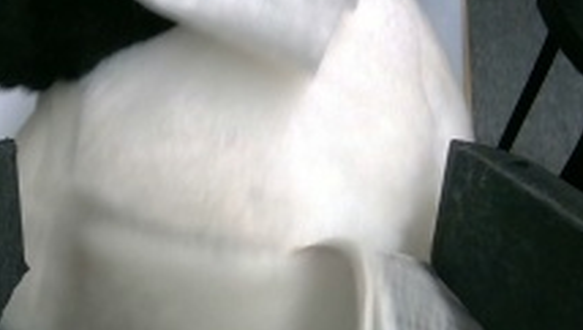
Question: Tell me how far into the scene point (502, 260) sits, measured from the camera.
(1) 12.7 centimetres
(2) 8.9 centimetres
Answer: (2) 8.9 centimetres

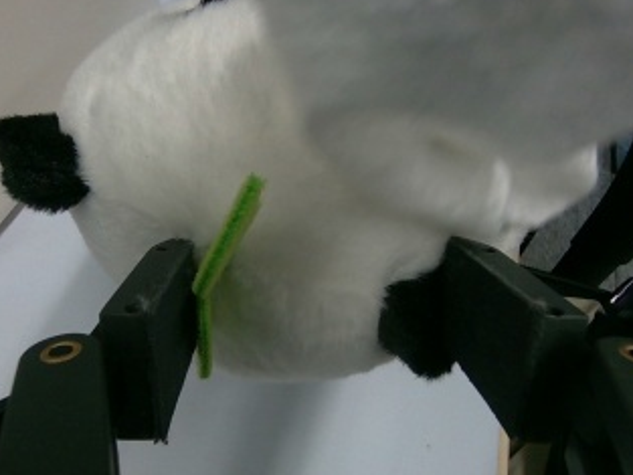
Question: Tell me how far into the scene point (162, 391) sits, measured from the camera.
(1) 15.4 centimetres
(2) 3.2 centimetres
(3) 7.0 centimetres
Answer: (3) 7.0 centimetres

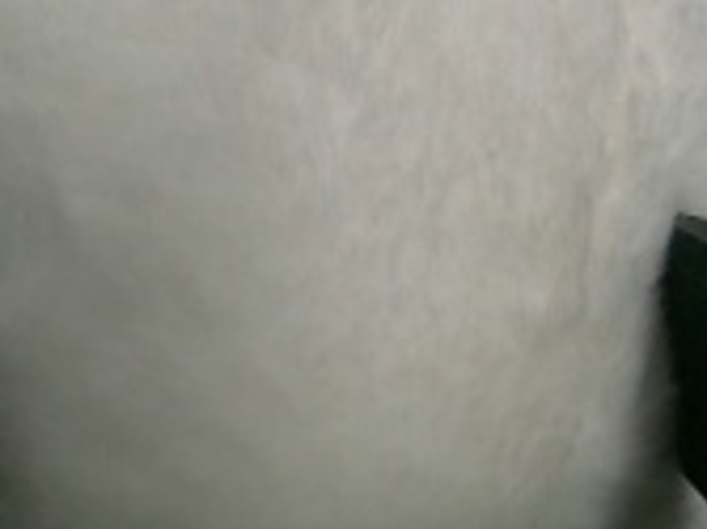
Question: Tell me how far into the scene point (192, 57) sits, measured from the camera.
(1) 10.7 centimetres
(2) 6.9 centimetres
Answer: (2) 6.9 centimetres

